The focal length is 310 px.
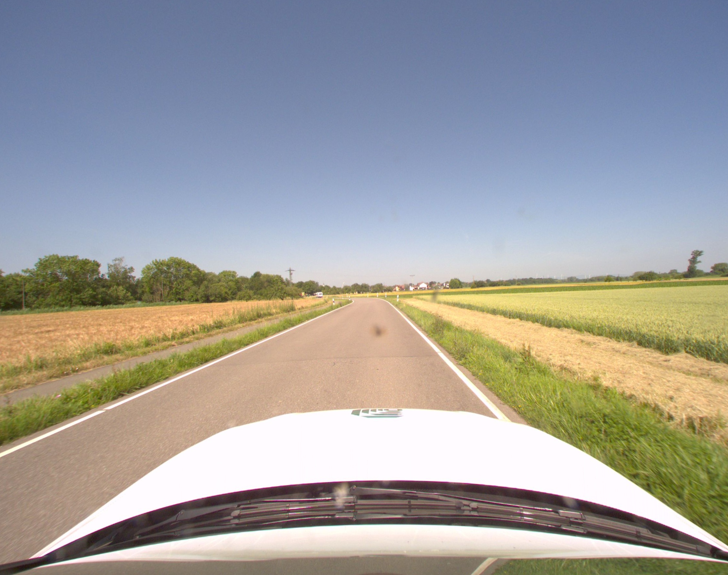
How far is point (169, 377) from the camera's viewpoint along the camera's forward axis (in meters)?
6.60

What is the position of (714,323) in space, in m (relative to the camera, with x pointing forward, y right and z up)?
(10.80, 12.50, -1.24)

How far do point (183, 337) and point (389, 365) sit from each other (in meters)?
12.5

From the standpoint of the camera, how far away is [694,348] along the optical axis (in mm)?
7935

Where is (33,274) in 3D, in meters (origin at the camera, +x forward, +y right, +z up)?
(78.67, -80.32, 3.11)

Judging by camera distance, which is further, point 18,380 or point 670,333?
point 670,333

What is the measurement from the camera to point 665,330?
29.0 ft

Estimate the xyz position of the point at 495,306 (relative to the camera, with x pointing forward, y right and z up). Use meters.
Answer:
(22.80, 9.71, -1.36)

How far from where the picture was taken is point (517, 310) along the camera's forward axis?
1888cm

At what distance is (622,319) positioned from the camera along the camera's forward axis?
1184 centimetres

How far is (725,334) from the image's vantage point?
7.83 m

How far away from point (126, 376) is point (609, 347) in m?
12.8

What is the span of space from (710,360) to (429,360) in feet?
23.3

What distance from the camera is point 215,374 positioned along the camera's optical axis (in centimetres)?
654

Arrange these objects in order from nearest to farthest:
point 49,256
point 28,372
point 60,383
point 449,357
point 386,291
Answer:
1. point 449,357
2. point 60,383
3. point 28,372
4. point 386,291
5. point 49,256

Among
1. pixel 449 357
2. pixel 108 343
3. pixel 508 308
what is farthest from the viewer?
pixel 508 308

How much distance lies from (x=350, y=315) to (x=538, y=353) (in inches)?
523

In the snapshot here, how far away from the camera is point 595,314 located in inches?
559

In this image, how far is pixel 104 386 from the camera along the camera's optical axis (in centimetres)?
533

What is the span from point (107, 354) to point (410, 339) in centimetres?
1017

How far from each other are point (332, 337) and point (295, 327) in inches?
215

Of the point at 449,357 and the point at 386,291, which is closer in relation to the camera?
the point at 449,357

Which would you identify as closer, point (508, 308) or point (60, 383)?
point (60, 383)
